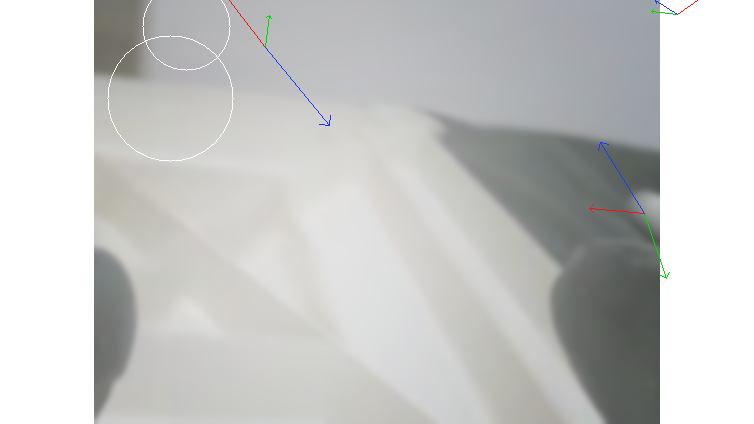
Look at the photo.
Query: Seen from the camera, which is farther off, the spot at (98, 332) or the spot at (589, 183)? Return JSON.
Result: {"answer": "spot at (589, 183)"}
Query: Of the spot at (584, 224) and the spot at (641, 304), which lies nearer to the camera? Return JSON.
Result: {"answer": "spot at (641, 304)"}
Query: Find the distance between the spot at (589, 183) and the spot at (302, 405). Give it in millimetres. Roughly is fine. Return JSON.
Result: {"answer_mm": 344}
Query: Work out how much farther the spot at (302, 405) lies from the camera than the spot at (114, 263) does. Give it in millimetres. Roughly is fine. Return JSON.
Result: {"answer_mm": 132}
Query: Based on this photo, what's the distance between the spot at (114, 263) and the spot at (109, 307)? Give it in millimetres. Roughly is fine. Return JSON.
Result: {"answer_mm": 9}
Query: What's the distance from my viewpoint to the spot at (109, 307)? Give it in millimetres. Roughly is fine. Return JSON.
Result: {"answer_mm": 88}
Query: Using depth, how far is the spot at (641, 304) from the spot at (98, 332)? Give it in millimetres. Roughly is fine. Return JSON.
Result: {"answer_mm": 63}
